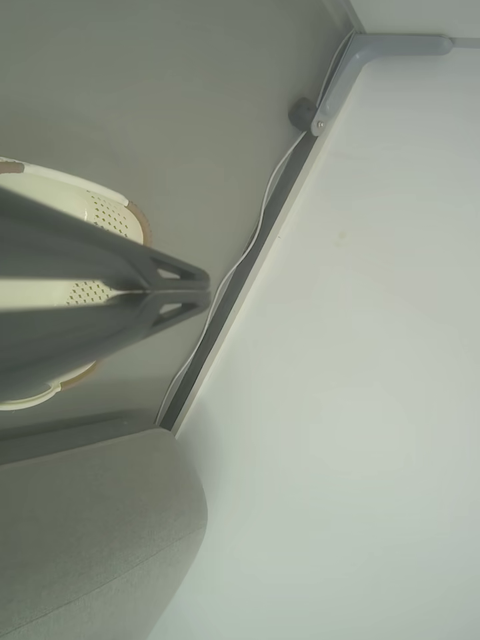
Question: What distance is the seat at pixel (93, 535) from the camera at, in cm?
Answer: roughly 49.8cm

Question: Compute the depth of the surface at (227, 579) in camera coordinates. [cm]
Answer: roughly 78.1cm

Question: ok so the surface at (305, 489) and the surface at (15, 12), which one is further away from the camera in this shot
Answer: the surface at (305, 489)

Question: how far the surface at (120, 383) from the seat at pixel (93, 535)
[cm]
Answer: roughly 32.7cm

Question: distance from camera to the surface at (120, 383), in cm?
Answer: roughly 76.5cm

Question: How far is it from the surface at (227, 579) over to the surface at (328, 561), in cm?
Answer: roughly 28.9cm

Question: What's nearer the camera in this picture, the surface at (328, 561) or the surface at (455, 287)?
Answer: the surface at (455, 287)

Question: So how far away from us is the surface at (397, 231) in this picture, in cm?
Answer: roughly 59.9cm

